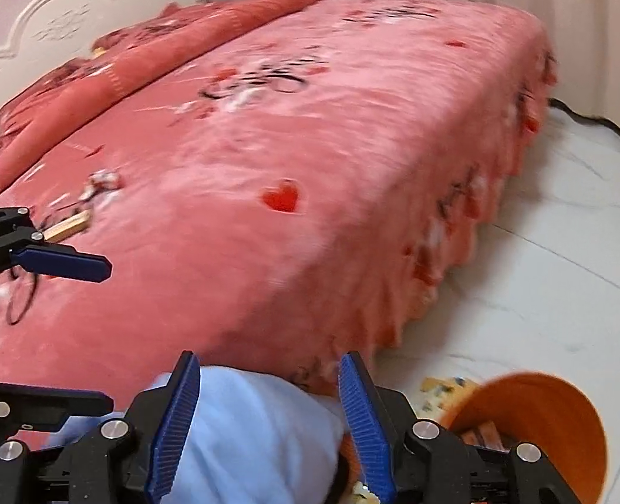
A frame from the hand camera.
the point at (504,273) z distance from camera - 84 cm.
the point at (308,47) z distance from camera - 80 cm.
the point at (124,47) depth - 134 cm.
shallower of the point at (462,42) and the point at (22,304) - The point at (22,304).
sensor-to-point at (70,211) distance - 49 cm.
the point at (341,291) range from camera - 43 cm.
